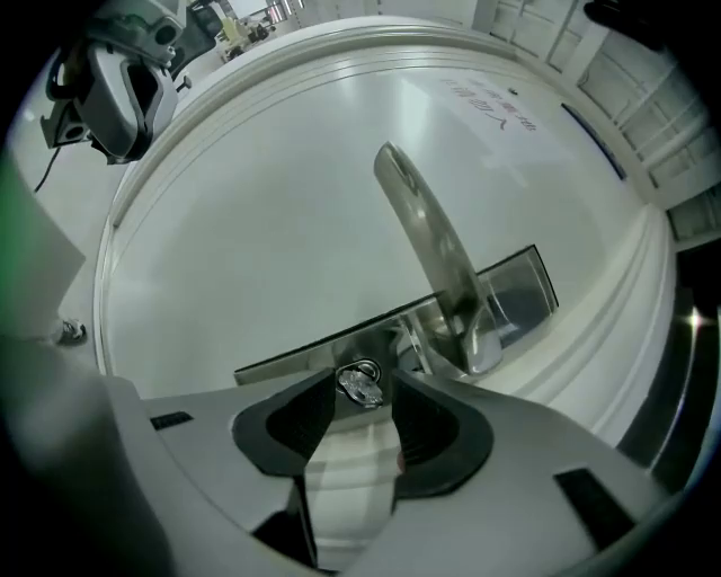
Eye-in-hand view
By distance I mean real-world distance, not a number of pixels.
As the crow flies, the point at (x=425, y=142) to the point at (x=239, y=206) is 24 centimetres.
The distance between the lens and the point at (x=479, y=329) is 7 centimetres.
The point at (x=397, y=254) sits 15 centimetres from the camera.
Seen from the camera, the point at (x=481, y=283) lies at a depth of 13 centimetres.
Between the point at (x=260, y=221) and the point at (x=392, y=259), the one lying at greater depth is the point at (x=260, y=221).
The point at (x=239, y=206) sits 18 centimetres from the camera.
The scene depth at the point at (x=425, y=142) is 16 centimetres.
